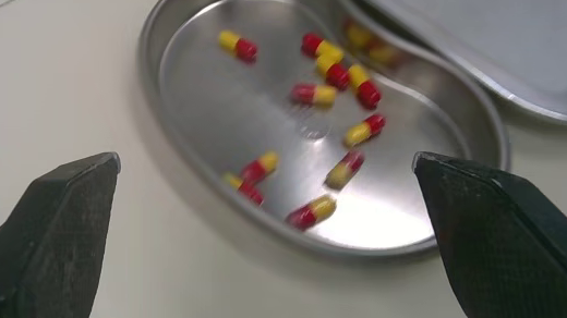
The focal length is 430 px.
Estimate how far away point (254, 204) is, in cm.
15.8
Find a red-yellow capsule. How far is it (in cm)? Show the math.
Location: (347, 168)
Endpoints: (330, 186), (360, 152)
Span in the image = √((360 - 330)² + (186 - 152)²) = 45 px
Physical span ≈ 2.0 cm
Depth = focal length · physical span / span in the image = 430 · 2.0 / 45 = 19.1 cm
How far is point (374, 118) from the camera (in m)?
0.192
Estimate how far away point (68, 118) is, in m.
0.205
